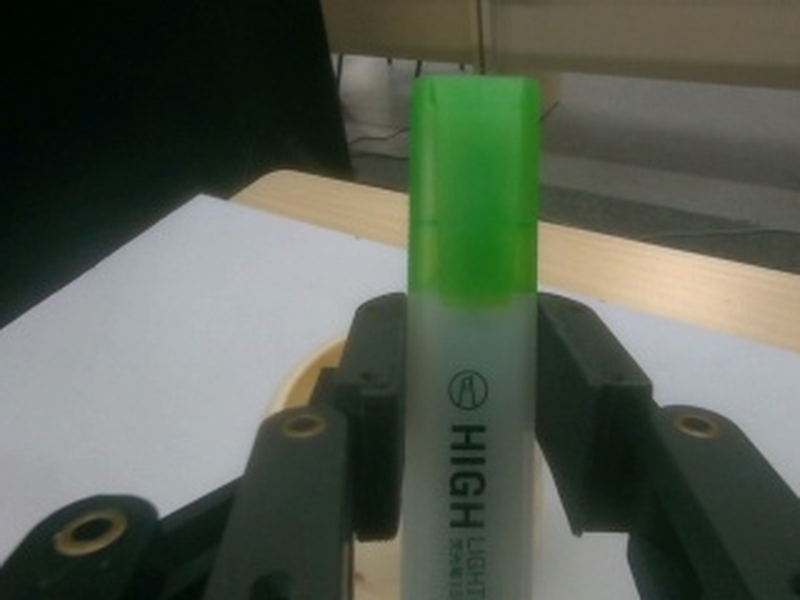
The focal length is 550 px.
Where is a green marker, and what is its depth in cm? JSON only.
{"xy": [476, 113], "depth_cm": 8.2}
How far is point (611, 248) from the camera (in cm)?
42.3
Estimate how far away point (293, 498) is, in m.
0.053
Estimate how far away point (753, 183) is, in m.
1.624
